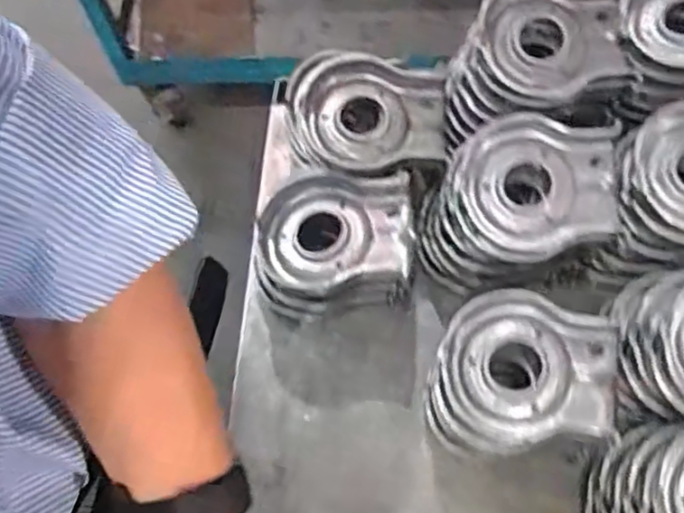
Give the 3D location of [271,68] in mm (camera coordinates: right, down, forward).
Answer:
(-158, -423, 1485)

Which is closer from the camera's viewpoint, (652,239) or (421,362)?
(652,239)

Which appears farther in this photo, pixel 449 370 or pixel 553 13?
pixel 553 13

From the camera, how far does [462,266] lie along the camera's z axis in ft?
1.782

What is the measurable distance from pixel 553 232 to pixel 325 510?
11.30 inches

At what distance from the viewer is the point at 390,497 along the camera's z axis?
535mm

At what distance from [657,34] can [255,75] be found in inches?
42.36

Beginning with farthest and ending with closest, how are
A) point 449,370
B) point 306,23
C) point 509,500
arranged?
point 306,23 > point 509,500 > point 449,370

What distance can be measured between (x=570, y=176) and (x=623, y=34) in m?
0.143

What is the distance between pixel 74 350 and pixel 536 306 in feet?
1.013

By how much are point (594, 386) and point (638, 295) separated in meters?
0.103

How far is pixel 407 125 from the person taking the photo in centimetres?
54.6

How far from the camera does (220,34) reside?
1580 millimetres

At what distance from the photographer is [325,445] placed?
555 millimetres

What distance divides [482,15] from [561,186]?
151 millimetres

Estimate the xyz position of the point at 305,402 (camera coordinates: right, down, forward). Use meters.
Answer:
(-0.031, 0.127, 0.571)

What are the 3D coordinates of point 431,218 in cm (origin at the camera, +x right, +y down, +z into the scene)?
(8.0, -3.4, 58.0)

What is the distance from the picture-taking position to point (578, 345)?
0.472m

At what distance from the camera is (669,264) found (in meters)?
0.519

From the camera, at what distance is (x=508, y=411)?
46.0cm

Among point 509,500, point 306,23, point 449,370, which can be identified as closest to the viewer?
point 449,370

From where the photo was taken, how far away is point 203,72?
1.494m

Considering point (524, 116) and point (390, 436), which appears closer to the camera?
point (524, 116)
